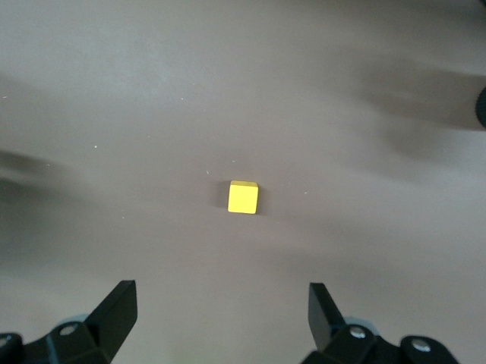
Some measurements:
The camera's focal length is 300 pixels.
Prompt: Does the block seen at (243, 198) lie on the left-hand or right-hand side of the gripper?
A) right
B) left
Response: A)

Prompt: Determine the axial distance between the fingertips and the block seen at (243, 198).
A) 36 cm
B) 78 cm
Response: A)

